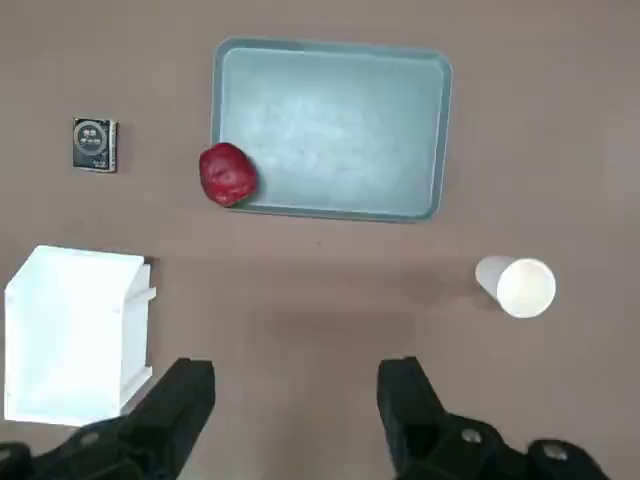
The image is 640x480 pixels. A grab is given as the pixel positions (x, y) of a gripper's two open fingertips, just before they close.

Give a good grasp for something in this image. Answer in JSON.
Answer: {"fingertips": [[500, 312], [531, 255]]}

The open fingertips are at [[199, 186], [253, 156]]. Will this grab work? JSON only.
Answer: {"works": true}

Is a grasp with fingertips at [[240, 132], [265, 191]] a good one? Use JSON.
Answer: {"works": false, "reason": "slips"}

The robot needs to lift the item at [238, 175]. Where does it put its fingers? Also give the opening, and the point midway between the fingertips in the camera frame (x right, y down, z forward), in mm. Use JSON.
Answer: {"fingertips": [[199, 184], [257, 162]], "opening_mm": 88, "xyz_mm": [-134, -100, 550]}

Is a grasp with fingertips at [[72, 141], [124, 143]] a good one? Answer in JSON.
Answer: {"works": true}

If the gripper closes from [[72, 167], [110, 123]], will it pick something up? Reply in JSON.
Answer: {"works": false, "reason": "finger_hits_object"}

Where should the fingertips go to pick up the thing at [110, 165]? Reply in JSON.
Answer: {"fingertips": [[69, 141], [128, 149]]}

